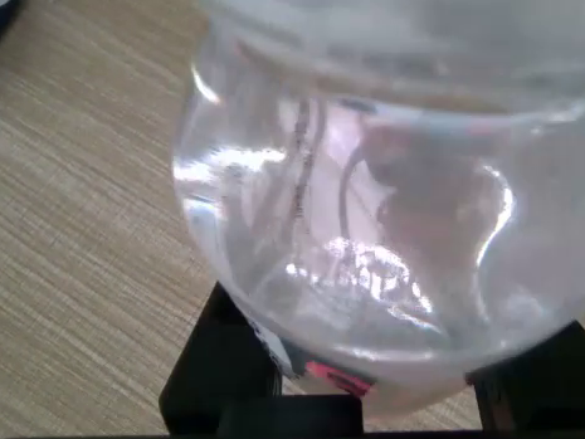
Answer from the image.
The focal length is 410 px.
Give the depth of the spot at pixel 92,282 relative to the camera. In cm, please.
20.5
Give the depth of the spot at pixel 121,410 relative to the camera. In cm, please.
18.6
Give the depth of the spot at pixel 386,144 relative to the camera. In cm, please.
20.2
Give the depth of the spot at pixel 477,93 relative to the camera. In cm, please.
21.6
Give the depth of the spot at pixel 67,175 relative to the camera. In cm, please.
22.4
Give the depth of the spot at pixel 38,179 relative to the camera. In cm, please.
22.5
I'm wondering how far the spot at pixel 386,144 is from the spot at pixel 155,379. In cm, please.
15.5
